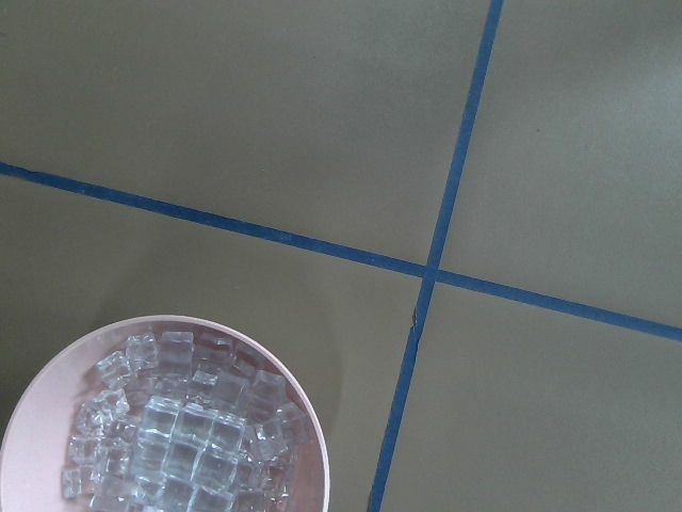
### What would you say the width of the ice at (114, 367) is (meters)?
about 0.022 meters

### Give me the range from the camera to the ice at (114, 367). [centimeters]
about 34.2 centimeters

